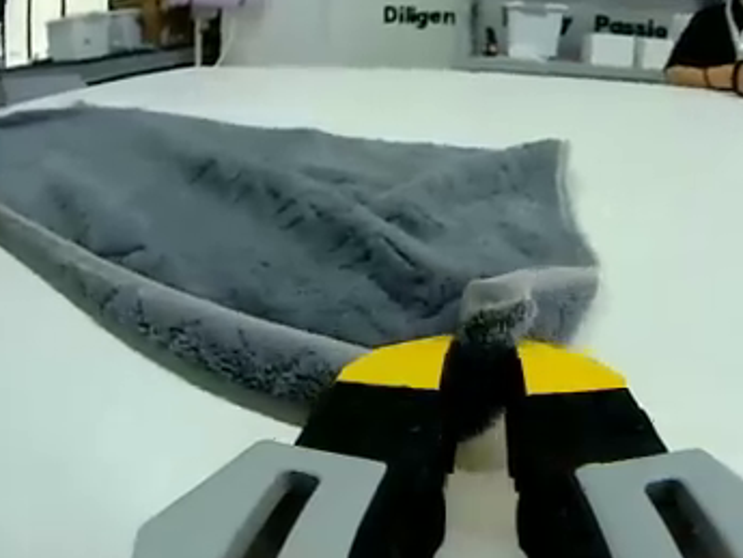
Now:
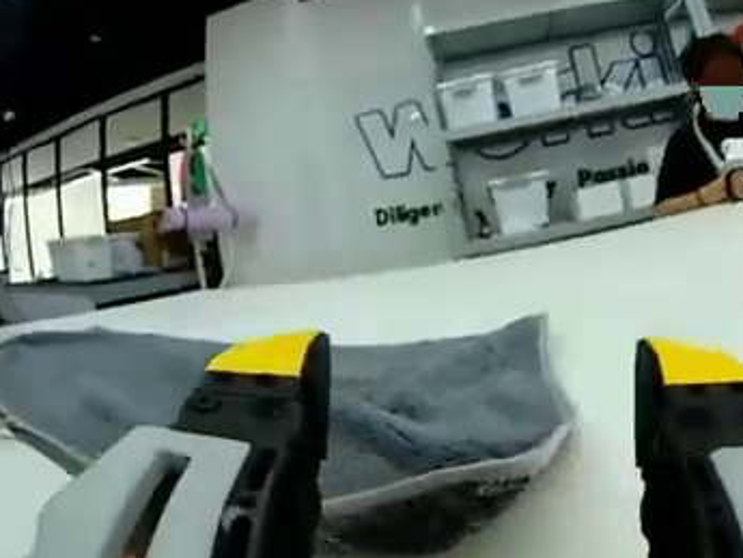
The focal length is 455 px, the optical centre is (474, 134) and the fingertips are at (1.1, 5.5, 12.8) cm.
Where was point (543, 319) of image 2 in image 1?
[564, 149]
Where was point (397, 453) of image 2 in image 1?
[395, 278]
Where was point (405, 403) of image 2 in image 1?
[405, 214]
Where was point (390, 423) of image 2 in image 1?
[388, 237]
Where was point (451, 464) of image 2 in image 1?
[453, 302]
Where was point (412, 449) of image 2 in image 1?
[414, 274]
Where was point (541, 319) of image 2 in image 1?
[561, 148]
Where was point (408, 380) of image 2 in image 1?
[409, 186]
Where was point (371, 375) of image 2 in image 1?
[366, 174]
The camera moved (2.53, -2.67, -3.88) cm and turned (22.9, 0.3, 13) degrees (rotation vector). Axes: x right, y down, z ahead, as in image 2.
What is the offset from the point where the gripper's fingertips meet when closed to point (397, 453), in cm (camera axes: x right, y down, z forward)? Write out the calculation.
Match in image 1: (395, 278)
Lens distortion: too large to triangulate
Estimated depth ≈ 18.6 cm
Right of the camera ≈ -3.9 cm
Down from the camera ≈ 16.1 cm
Offset = (right, down, depth) - fingertips = (-3.9, 16.1, 18.6) - (1.1, 5.5, 12.8) = (-5.0, 10.6, 5.8) cm
Between the fingers? no
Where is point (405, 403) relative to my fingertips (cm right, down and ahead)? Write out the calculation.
Match in image 1: (405, 214)
Lens distortion: too large to triangulate
Estimated depth ≈ 25.2 cm
Right of the camera ≈ -4.4 cm
Down from the camera ≈ 17.3 cm
Offset = (right, down, depth) - fingertips = (-4.4, 17.3, 25.2) - (1.1, 5.5, 12.8) = (-5.5, 11.8, 12.4) cm
Between the fingers? no
